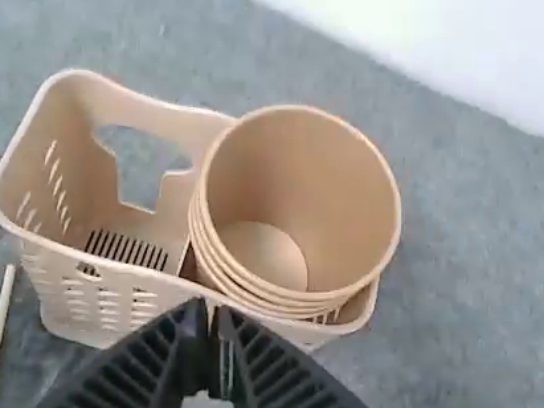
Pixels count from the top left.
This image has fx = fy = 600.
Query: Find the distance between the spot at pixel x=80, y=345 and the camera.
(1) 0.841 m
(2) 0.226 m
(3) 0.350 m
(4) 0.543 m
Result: (3)
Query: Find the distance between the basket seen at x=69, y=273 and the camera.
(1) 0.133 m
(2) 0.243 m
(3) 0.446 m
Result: (2)
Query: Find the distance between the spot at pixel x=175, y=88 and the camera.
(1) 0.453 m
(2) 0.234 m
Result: (1)
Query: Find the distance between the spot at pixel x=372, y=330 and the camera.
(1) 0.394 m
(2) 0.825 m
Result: (1)
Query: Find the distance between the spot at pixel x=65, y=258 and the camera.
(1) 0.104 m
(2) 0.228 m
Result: (2)
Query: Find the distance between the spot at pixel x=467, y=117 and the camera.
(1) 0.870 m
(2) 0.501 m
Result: (2)
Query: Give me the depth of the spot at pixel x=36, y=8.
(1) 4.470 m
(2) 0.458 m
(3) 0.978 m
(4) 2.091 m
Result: (2)
